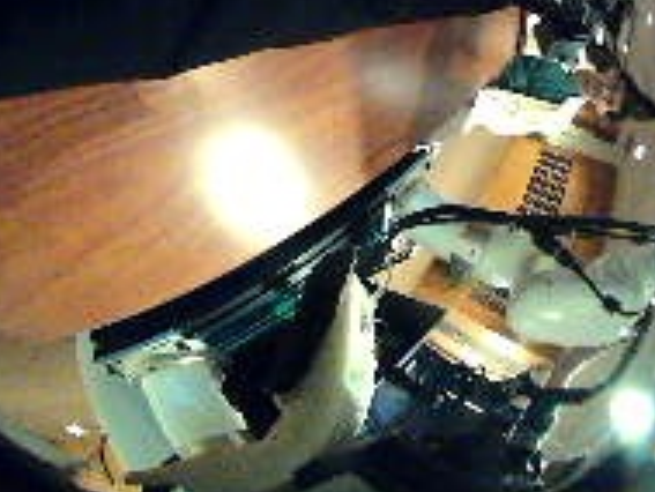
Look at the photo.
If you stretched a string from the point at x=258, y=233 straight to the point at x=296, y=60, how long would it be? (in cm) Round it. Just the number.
13
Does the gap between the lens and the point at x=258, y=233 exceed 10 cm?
yes
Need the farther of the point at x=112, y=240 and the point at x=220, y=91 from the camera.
point at x=112, y=240
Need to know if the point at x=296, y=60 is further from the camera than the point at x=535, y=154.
no
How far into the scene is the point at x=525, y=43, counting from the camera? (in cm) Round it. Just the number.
44
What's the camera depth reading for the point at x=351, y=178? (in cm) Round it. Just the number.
23
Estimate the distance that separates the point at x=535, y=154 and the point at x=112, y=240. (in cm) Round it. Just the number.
582
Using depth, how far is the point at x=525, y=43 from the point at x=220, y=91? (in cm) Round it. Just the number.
77
